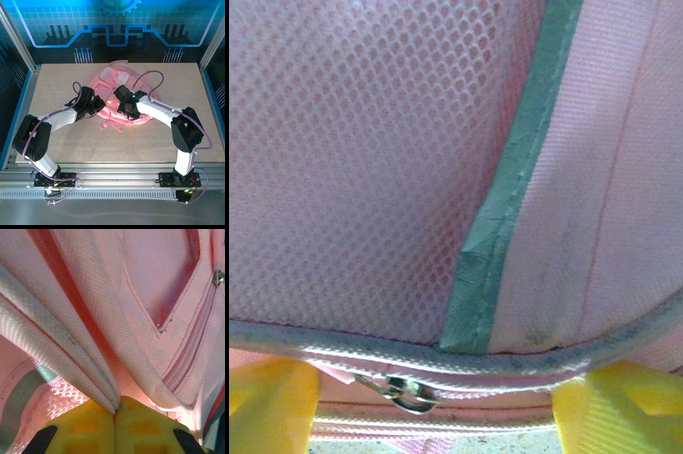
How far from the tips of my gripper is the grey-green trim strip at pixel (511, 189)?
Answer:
5.2 cm
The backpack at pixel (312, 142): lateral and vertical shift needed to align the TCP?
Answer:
left by 2.0 cm, up by 5.8 cm
